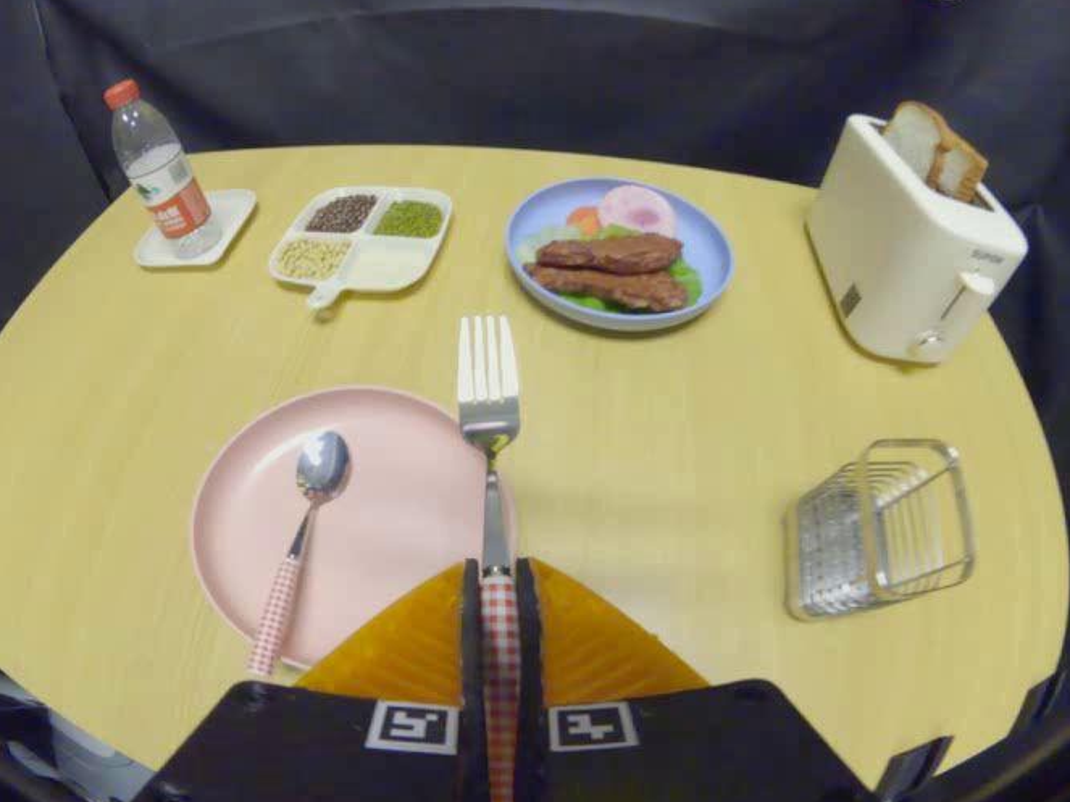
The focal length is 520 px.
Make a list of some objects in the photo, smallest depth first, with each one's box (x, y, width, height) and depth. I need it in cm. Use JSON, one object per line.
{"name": "metal wire basket", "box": [786, 439, 189, 181], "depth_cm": 26.4}
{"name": "white toaster", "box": [807, 115, 219, 248], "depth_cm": 30.1}
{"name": "pink plate", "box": [190, 387, 296, 281], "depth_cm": 30.2}
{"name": "silver spoon", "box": [247, 429, 103, 247], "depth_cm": 31.1}
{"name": "plastic bottle", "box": [105, 79, 116, 179], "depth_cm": 36.1}
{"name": "brown meat", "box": [525, 263, 163, 50], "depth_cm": 38.8}
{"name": "brown meat", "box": [536, 234, 145, 40], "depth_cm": 40.9}
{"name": "white divided dish", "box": [270, 186, 182, 124], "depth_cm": 44.4}
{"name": "blue plate", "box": [505, 178, 228, 153], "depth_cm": 45.0}
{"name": "white coaster", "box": [134, 189, 123, 79], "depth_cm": 51.4}

